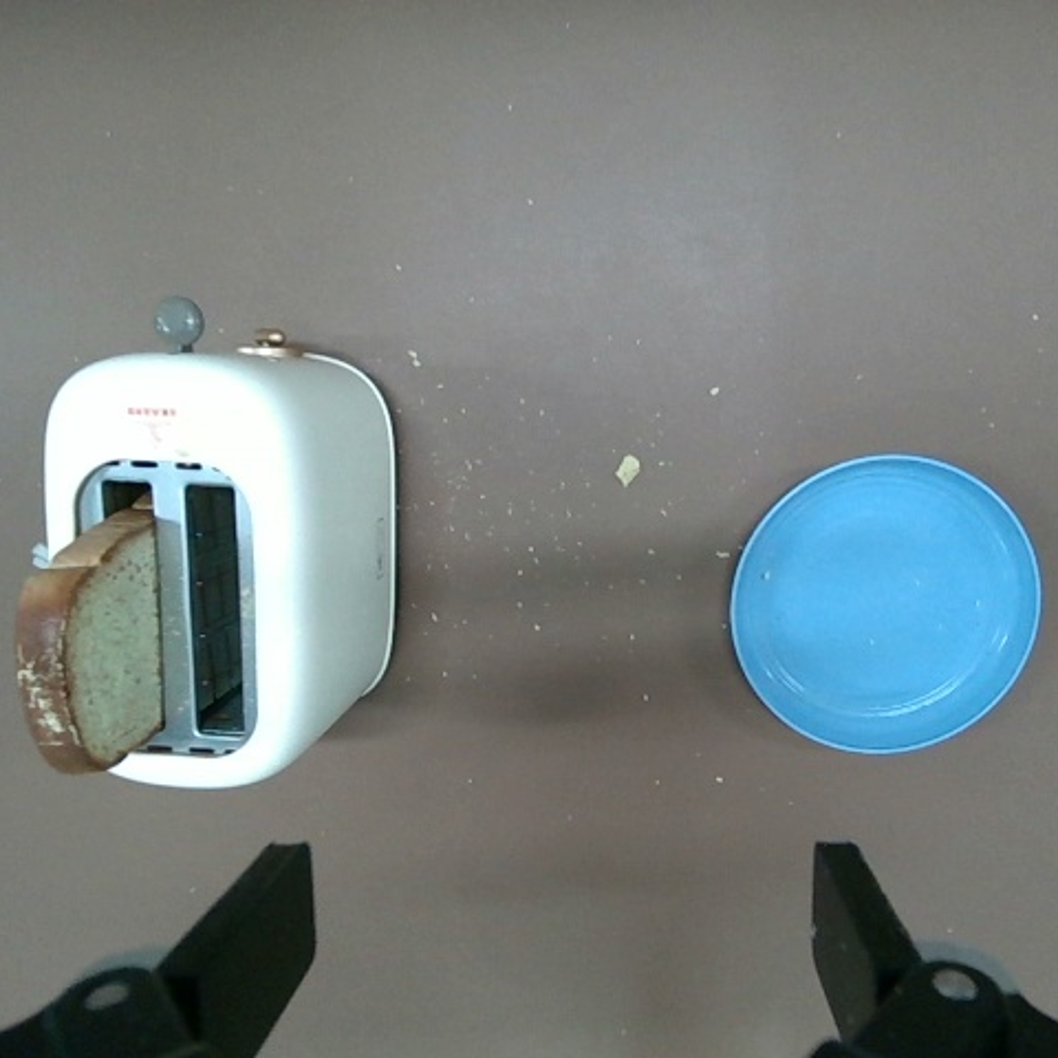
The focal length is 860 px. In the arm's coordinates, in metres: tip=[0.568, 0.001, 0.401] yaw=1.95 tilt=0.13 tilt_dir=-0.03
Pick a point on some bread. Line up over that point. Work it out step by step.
Bread: at (87, 618)
Where the gripper would land: (637, 504)
Offset right in the image ~ -0.230 m
Offset up in the image ~ -0.011 m
Image right, in the arm's axes = (cos(yaw), sin(yaw)) = (cos(1.95), sin(1.95)) = (-0.370, 0.929)
Image up, in the arm's axes = (-sin(yaw), cos(yaw)) = (-0.929, -0.370)
Move = offset right * image right + offset up * image up = -0.230 * (-0.370, 0.929) + (-0.011) * (-0.929, -0.370) = (0.095, -0.210) m
New position = tip + move = (0.568, 0.001) + (0.095, -0.210) = (0.663, -0.209) m
Length of the move = sqrt(0.095**2 + (-0.210)**2) = 0.230 m
Already lined up (within 0.02 m)? 0.230 >= 0.02, so no
